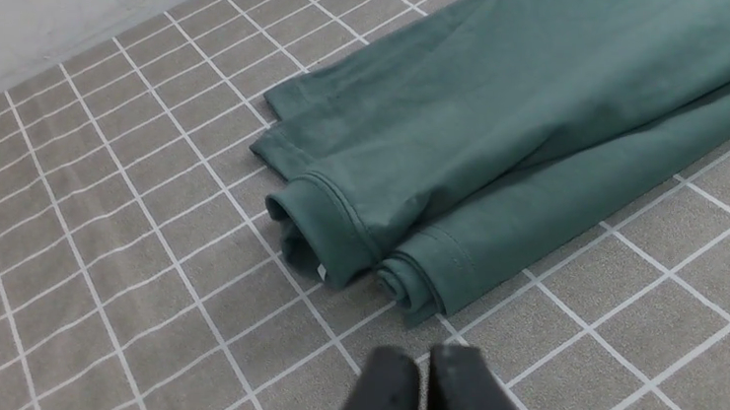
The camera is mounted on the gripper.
[request] Distance of point x=303, y=380 from the lens?
[reply] 43.1cm.
[request] Which has more distance from the camera: point x=415, y=0 or point x=509, y=334?
[reply] Point x=415, y=0.
[request] Please tell me whether point x=479, y=312 or point x=424, y=35 is farther from the camera.
[reply] Point x=424, y=35.
[request] More than 100cm between the camera and point x=462, y=238?
[reply] Nope.
[request] Estimate depth: point x=266, y=312.
[reply] 47.1cm.
